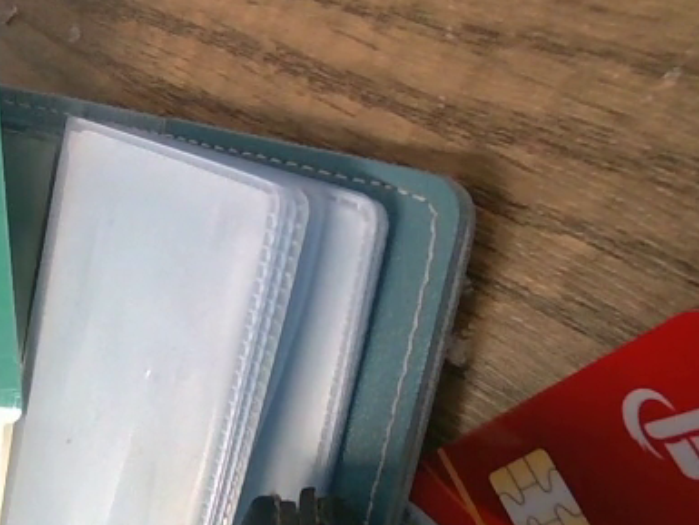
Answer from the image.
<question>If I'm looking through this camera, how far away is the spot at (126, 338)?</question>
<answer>It's about 4.1 in away.</answer>
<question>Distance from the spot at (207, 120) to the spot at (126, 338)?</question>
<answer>Best guess: 1.5 in.</answer>
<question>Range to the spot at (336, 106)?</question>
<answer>Approximately 4.0 in.</answer>
